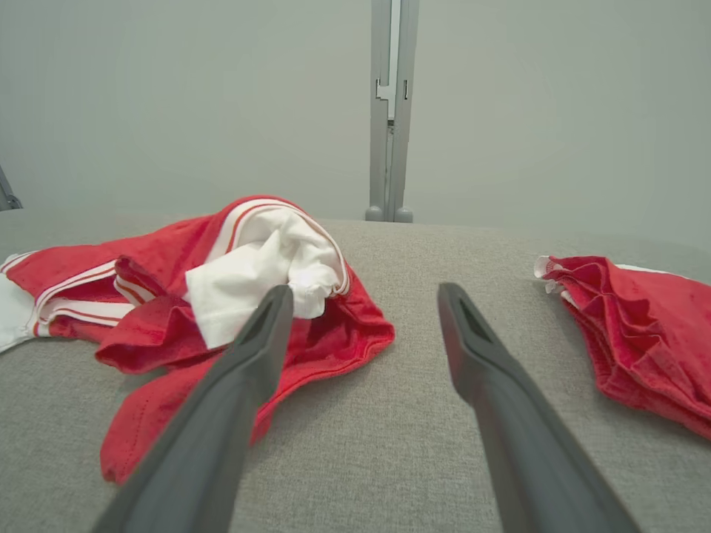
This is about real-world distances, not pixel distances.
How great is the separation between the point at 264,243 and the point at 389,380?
120 millimetres

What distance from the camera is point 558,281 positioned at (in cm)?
30.0

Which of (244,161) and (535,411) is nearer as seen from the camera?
(535,411)

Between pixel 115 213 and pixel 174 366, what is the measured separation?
36.5cm

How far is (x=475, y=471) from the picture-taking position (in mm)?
194

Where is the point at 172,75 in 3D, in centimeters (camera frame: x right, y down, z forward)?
(-38.2, -39.9, 74.1)

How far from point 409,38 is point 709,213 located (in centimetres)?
71.9

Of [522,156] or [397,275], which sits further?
[522,156]

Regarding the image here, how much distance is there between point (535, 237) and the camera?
0.44 m

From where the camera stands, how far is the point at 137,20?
2.280 feet

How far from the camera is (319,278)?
7.95 inches

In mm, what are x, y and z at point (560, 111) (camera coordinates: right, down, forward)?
(390, -296, 690)

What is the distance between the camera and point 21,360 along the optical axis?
0.25 metres

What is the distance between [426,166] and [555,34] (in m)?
0.32

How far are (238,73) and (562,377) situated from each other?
0.77 m

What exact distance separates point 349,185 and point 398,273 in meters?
0.51

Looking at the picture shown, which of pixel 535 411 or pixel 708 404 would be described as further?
pixel 708 404

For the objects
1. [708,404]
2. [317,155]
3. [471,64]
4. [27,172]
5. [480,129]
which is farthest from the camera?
[27,172]

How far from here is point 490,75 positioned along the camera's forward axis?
0.68m

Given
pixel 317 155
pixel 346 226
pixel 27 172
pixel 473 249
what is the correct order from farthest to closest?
pixel 27 172, pixel 317 155, pixel 346 226, pixel 473 249

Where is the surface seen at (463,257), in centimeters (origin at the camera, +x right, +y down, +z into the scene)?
(11.2, -0.9, 38.2)

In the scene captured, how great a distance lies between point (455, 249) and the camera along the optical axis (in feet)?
1.32

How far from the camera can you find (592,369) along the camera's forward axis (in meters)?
0.25
